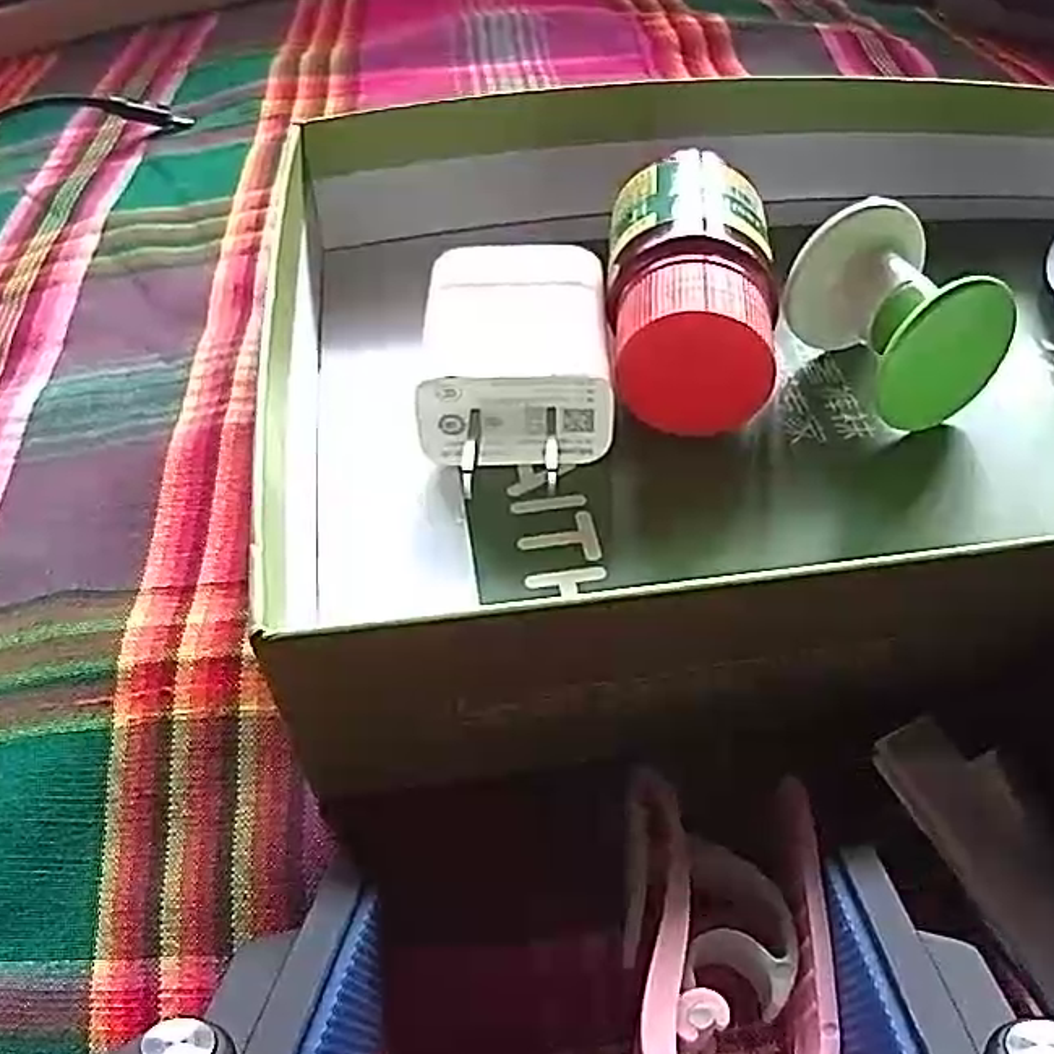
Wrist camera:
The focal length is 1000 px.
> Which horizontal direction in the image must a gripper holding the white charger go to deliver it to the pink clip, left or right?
right
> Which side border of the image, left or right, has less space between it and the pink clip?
right
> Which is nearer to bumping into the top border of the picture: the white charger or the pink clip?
the white charger
